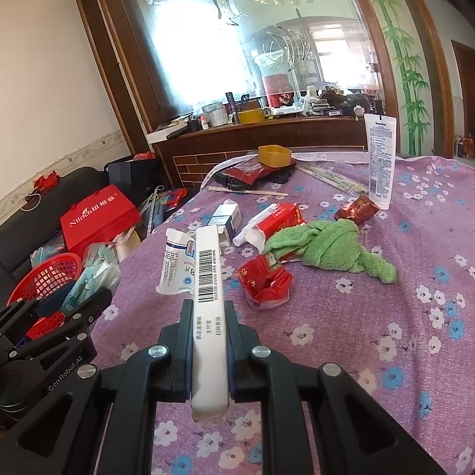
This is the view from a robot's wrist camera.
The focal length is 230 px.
> the depth at the yellow tub (mm)?
roughly 449 mm
> which is nearer, the white medicine box or the upright lotion tube
the white medicine box
> What's the distance from my viewpoint to the green cloth (mm)?
roughly 221 mm
> Find the real distance, not the image one, between the white medicine box at (208, 305) and the opened white carton at (228, 218). I need it in mm.
roughly 257 mm
